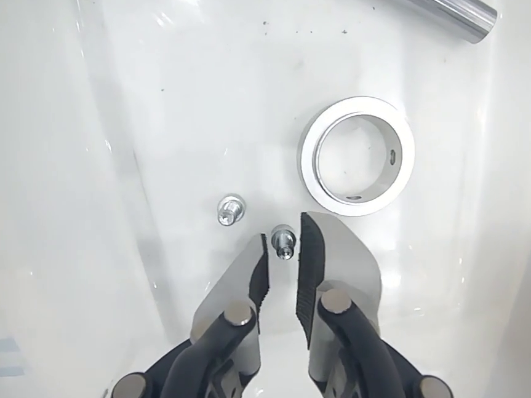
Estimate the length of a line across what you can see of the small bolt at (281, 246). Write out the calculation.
Physical size ≈ 1.7 cm
Endpoints: (280, 259), (285, 224)
Size in the image = √((285 - 280)² + (259 - 224)²) = 35 px
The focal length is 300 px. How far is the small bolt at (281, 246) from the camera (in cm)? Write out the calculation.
Depth = focal length × physical size / size in the image = 300 × 1.7 / 35 = 14.6 cm
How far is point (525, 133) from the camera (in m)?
0.15
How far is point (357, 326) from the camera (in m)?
0.08
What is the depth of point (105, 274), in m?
0.15
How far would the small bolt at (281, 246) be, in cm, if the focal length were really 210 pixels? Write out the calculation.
Depth = focal length × physical size / size in the image = 210 × 1.7 / 35 = 10.2 cm
